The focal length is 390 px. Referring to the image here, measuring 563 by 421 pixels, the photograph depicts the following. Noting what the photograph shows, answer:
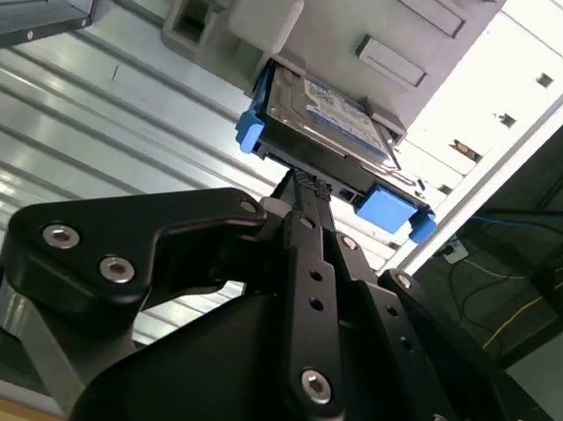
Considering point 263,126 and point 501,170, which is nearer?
point 263,126

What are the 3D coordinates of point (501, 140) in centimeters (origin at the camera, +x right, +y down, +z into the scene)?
(20.0, -6.3, 35.4)

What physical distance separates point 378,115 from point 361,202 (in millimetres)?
114

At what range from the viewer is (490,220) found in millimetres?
1302

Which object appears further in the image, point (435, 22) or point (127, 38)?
point (127, 38)

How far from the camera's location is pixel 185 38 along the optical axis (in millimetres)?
277

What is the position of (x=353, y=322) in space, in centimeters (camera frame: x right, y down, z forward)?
(1.8, 2.8, 9.7)

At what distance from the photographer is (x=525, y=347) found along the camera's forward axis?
5.411 feet

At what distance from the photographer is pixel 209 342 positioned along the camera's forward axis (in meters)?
0.071

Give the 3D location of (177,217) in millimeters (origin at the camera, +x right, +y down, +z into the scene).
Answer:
(-25, 2, 93)

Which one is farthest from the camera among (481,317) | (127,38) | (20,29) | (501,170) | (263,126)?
(481,317)

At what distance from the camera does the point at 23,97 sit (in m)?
0.347

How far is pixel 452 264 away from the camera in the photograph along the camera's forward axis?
1.448 meters

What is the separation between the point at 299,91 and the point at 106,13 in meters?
0.182

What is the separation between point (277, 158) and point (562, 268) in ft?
5.325

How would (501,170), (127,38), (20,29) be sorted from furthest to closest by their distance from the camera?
(501,170), (127,38), (20,29)

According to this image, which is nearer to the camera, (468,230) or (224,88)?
(224,88)

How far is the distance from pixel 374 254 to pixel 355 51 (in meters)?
0.214

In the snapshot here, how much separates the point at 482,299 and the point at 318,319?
1.691 meters

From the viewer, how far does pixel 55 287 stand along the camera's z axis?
0.066m

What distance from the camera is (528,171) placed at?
1.235 metres

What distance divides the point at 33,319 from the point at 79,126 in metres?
0.339

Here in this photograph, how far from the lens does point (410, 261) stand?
43.0 centimetres
